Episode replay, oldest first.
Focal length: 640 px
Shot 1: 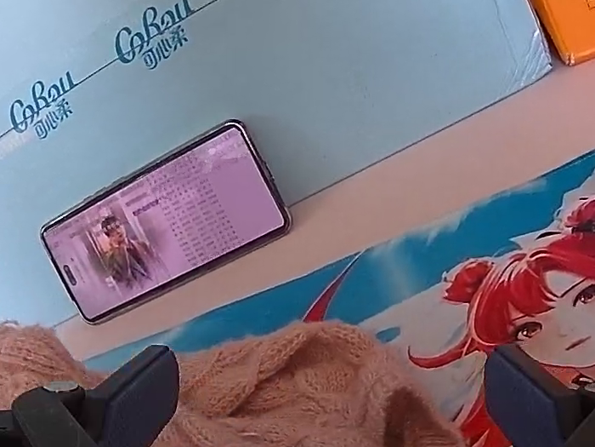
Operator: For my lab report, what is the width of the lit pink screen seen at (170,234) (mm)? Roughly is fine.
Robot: 67 millimetres
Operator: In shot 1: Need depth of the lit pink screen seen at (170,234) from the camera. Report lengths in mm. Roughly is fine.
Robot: 390 millimetres
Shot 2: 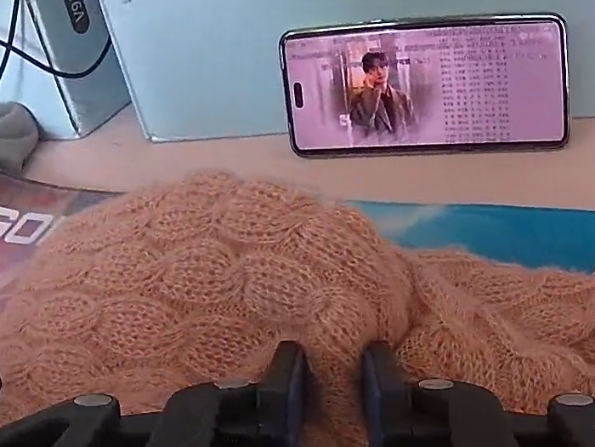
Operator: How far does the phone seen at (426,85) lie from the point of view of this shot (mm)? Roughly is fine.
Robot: 347 millimetres
